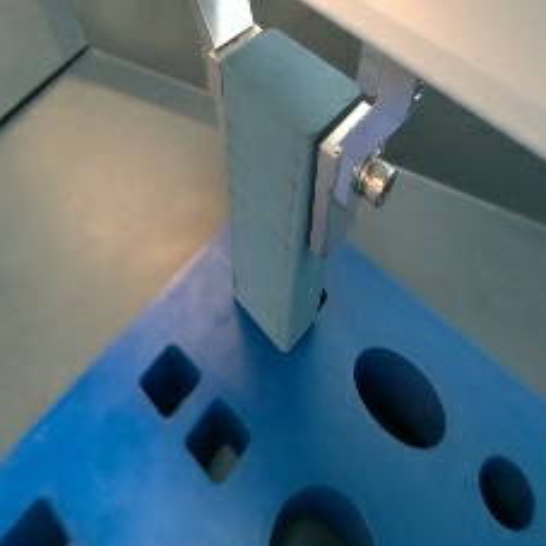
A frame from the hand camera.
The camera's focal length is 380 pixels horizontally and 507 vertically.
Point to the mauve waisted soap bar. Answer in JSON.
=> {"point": null}
Quick one: depth of the board at pixel (131, 479) in cm? Answer in JSON.
=> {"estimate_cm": 15.7}
Do you think the spot at pixel (530, 85) or the bar is closer to the camera? Answer in JSON.
=> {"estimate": "spot at pixel (530, 85)"}
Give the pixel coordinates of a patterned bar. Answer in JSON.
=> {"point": null}
